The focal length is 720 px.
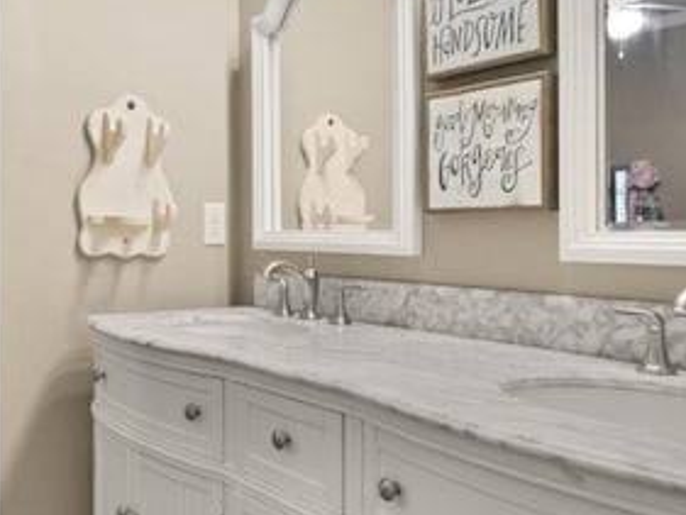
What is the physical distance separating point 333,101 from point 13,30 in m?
0.85

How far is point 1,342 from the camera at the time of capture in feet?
5.54

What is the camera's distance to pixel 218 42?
2.13 metres

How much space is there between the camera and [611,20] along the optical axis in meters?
1.42

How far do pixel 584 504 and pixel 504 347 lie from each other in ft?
2.22

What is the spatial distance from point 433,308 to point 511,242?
0.23m

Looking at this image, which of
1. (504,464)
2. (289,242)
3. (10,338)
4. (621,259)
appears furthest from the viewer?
(289,242)

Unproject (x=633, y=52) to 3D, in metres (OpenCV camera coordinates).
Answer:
(0.50, -0.37, 1.40)

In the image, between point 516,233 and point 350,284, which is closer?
point 516,233

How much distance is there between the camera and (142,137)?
193 cm

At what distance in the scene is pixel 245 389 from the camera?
4.24 ft

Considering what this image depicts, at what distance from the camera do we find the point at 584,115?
4.76 ft

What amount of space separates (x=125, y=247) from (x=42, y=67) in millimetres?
536

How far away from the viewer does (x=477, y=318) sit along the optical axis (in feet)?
5.30

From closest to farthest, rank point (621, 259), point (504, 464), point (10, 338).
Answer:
point (504, 464), point (621, 259), point (10, 338)

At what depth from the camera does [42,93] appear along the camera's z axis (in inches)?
68.4

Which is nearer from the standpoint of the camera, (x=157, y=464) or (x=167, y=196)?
(x=157, y=464)

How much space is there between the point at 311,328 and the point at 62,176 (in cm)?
76

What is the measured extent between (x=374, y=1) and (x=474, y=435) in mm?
1245

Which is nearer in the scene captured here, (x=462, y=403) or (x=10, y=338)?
(x=462, y=403)

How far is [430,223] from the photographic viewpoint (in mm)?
1737

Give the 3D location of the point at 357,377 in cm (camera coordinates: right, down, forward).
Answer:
(1, 18, 111)

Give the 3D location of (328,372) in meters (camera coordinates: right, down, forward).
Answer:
(-0.03, 0.18, 1.14)
